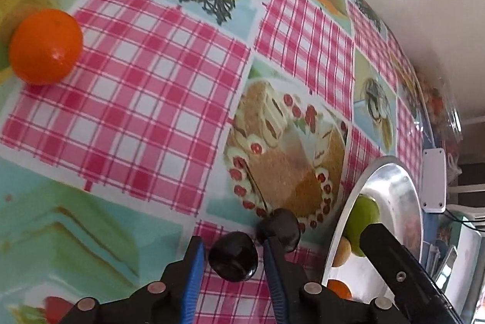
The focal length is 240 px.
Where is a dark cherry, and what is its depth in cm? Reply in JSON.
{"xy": [233, 256], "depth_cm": 11.9}
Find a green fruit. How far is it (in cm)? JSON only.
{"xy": [364, 214], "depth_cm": 16.5}
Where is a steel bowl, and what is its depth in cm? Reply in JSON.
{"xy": [385, 181], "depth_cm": 21.8}
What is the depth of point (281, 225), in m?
0.137
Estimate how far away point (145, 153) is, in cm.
11.9
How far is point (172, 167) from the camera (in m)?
0.126
